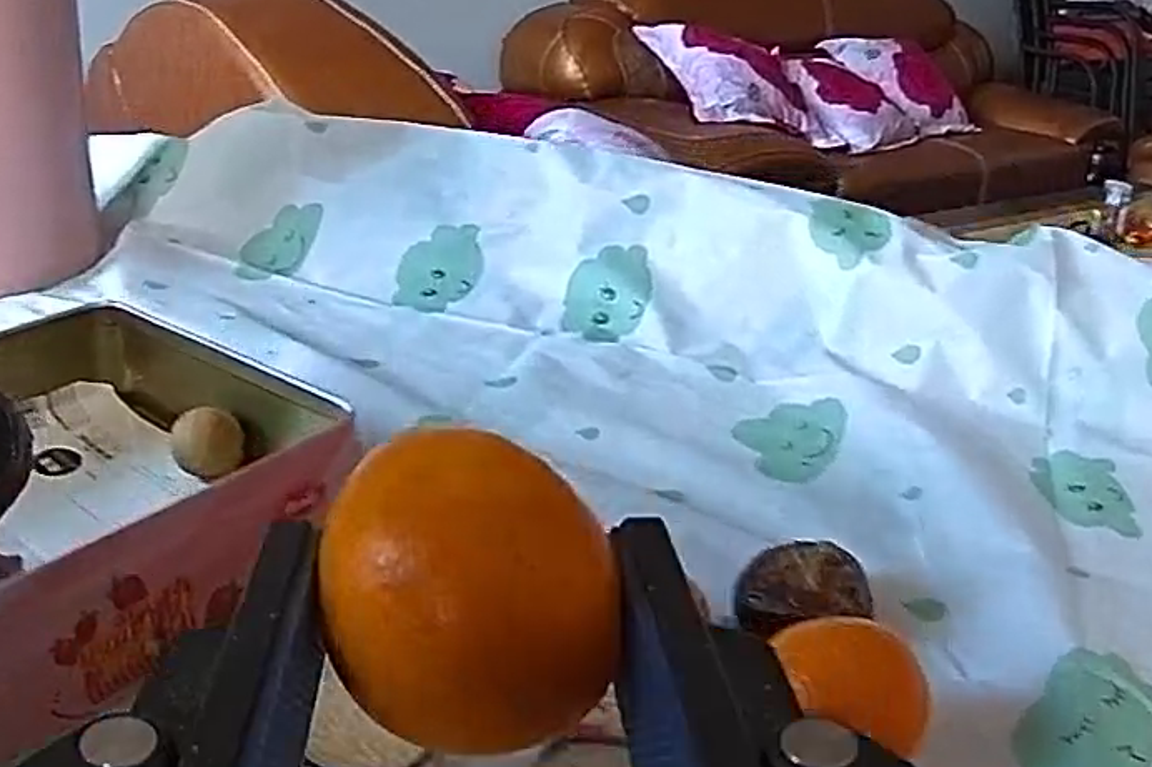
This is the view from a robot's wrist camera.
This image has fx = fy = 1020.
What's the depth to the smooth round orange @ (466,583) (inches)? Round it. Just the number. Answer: 4
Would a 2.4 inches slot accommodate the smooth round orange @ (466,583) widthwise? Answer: yes
